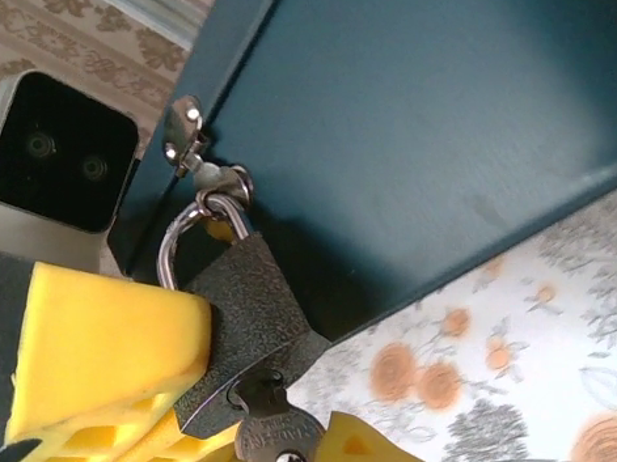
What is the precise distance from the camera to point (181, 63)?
2.397ft

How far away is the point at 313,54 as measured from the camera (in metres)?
0.088

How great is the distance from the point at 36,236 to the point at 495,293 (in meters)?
0.245

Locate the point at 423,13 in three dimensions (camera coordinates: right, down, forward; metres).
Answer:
(0.016, -0.030, 0.073)

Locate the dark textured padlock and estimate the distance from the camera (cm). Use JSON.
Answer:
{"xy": [248, 321], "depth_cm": 9.0}

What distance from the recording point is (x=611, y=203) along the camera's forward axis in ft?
0.875

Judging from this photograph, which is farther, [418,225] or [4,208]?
[4,208]

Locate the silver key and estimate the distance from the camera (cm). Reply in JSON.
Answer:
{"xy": [279, 436], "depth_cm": 8.4}

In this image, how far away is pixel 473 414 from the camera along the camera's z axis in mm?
279

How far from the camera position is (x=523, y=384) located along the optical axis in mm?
264

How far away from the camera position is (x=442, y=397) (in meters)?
0.300

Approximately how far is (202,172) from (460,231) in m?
0.067

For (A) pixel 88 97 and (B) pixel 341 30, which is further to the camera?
(A) pixel 88 97

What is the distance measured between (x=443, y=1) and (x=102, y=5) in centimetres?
72.2

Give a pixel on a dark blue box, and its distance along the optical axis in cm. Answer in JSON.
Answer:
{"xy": [451, 107], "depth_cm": 7.4}

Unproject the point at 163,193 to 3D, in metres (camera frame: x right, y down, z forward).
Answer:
(-0.039, -0.010, 0.135)

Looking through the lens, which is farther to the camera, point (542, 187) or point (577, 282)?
point (577, 282)

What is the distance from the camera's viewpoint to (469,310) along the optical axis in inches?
12.21

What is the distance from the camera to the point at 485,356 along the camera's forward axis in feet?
0.946

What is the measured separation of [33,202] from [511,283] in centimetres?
24.8
